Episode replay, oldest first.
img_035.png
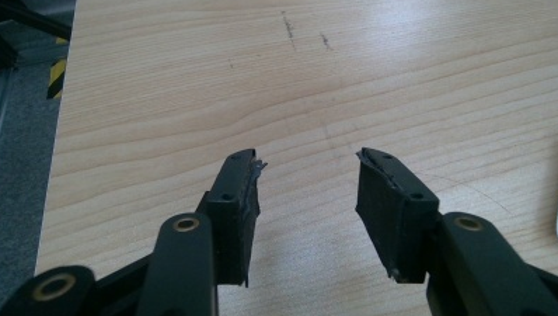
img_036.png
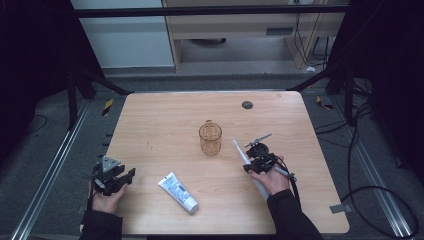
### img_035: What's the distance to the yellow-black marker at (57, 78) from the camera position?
The depth is 104.1 cm.

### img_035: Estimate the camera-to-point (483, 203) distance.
Its depth is about 14.0 cm.

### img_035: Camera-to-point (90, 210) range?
14.8 cm.

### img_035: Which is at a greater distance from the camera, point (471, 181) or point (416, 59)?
That would be point (416, 59).

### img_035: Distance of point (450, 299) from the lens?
Depth: 6.5 cm.

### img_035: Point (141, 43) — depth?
Roughly 20.7 cm.

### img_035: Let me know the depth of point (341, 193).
Estimated at 14.7 cm.

